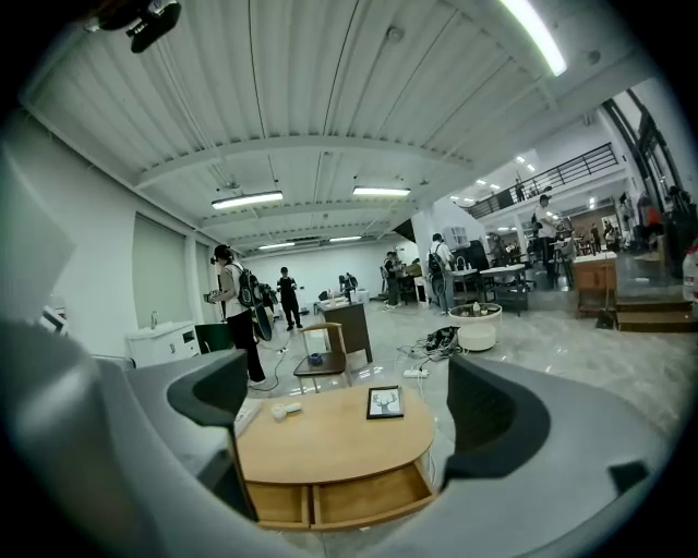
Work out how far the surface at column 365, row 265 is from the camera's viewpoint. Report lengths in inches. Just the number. 192.8
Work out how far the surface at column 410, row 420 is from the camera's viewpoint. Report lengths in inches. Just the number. 19.9
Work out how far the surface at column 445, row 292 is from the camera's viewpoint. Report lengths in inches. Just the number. 122.4
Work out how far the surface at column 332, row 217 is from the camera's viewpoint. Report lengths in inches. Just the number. 164.5
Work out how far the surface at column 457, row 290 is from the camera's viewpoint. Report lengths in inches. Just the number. 134.9
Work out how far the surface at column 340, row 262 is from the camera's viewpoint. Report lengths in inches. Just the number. 188.4
